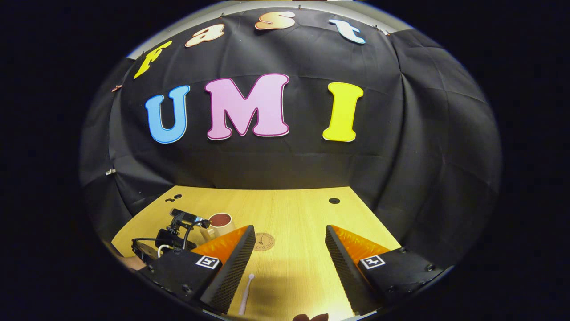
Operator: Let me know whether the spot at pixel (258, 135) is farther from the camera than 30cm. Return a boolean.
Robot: true
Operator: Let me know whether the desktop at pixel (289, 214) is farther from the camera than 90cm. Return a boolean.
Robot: false
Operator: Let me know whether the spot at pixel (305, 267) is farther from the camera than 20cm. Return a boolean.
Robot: true
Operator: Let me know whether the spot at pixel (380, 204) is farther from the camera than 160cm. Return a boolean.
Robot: false
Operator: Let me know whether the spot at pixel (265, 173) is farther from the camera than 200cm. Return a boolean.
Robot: false
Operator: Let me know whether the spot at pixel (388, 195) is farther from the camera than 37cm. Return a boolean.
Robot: true
